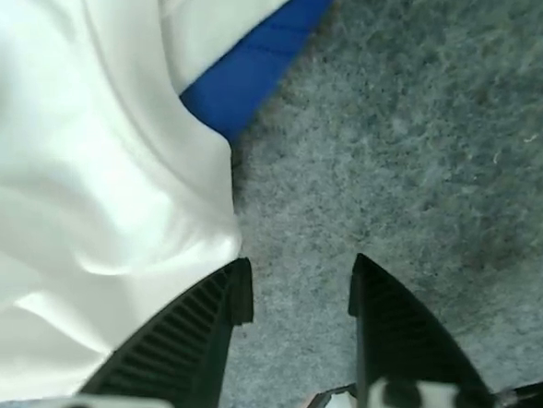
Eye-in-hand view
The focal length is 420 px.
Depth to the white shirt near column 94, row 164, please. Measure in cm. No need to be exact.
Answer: 11 centimeters
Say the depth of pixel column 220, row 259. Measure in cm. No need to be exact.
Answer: 13 centimeters
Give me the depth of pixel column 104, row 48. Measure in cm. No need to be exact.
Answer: 10 centimeters
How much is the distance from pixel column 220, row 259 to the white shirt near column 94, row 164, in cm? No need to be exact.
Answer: 5 centimeters
